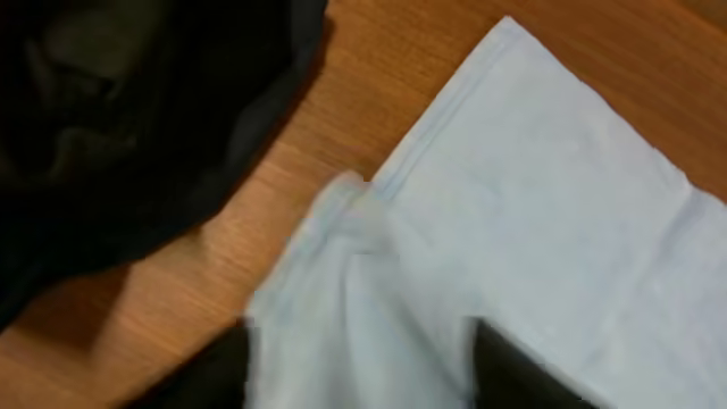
Camera frame vertical offset sign from the gripper axis for the black garment at [170, 125]: up
L/R of the black garment at [170, 125] w.r.t. gripper: left
